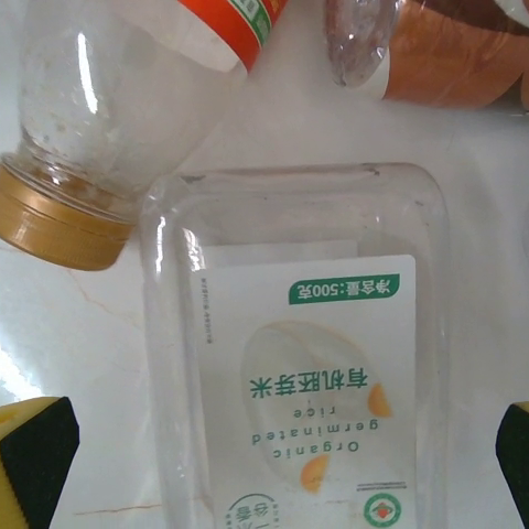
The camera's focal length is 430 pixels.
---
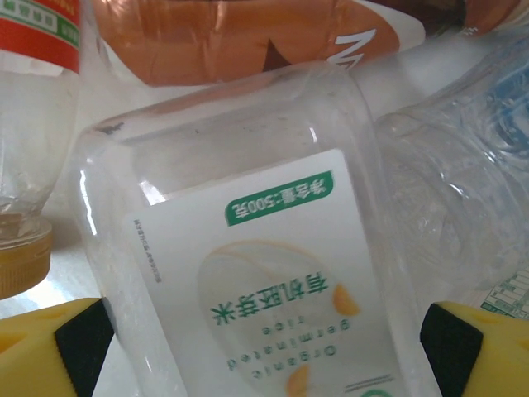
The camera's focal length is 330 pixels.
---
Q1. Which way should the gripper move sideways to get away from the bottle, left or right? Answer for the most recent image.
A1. left

